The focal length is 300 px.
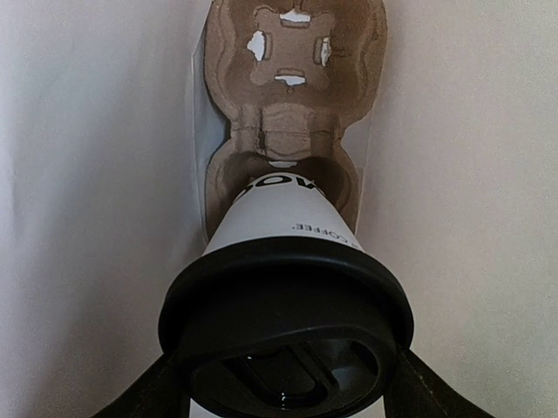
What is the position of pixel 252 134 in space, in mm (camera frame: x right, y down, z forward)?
(-20, -46, 183)

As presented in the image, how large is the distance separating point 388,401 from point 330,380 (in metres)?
0.03

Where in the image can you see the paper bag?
(97, 174)

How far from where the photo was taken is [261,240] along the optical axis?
81 mm

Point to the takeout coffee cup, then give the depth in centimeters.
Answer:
[283,219], 10.1 centimeters

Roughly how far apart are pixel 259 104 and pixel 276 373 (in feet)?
0.50

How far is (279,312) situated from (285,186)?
0.09 m

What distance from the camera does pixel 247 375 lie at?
0.251ft

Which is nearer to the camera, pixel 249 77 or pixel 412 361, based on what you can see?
pixel 412 361

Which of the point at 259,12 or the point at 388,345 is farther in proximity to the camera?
the point at 259,12

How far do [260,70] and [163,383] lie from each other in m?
0.17

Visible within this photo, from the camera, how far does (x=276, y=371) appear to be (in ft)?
0.25

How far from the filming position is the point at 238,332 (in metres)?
0.07

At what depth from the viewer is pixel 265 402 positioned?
81mm

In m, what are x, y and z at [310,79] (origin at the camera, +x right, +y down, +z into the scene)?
(0.017, -0.081, 0.176)

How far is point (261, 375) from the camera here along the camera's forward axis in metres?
0.08

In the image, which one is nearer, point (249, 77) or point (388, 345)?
point (388, 345)

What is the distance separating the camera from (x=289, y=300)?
0.07 m

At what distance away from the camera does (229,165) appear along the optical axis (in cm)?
19.0
